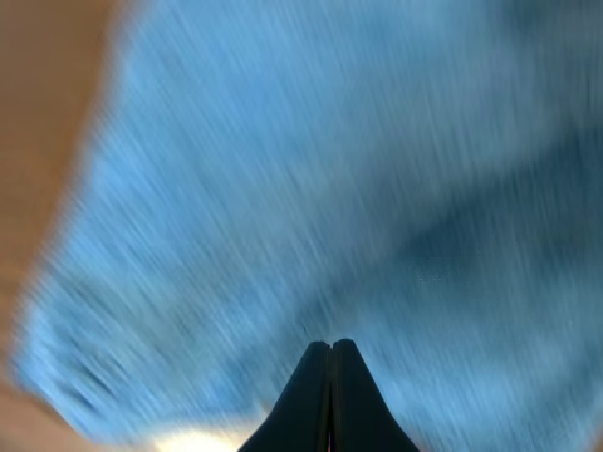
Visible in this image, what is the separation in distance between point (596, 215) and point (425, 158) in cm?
6.6

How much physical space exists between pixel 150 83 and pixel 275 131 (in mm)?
58

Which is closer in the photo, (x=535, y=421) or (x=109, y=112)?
(x=535, y=421)

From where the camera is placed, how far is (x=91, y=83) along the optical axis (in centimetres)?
17.8

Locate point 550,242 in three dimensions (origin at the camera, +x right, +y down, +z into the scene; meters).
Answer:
(0.093, 0.006, 0.145)

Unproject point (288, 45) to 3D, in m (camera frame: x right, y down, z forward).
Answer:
(-0.005, -0.073, 0.166)

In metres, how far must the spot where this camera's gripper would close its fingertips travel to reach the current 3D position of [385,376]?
0.065

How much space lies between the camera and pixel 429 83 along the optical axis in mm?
157

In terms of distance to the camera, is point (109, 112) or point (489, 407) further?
point (109, 112)

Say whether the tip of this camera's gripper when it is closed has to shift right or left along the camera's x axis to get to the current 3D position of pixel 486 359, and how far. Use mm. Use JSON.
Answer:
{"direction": "right", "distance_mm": 62}

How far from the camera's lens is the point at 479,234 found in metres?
0.149

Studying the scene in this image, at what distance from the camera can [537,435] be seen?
0.141m

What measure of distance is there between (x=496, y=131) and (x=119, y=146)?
5.98 inches

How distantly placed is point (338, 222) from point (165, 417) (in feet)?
0.333

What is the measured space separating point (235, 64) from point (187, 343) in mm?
114

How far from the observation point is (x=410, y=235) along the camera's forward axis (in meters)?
0.153

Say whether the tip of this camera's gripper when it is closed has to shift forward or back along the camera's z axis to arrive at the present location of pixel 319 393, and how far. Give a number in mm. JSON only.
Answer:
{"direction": "back", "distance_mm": 27}

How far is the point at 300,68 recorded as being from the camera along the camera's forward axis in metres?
0.164

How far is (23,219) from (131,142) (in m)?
0.056

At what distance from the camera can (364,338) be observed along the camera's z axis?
15.3cm

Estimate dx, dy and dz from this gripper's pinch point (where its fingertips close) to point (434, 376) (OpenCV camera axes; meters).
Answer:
(0.043, 0.021, 0.053)

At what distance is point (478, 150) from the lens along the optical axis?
0.498ft

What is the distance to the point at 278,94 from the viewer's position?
0.165 m

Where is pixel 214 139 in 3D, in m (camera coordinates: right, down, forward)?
(-0.035, -0.035, 0.168)
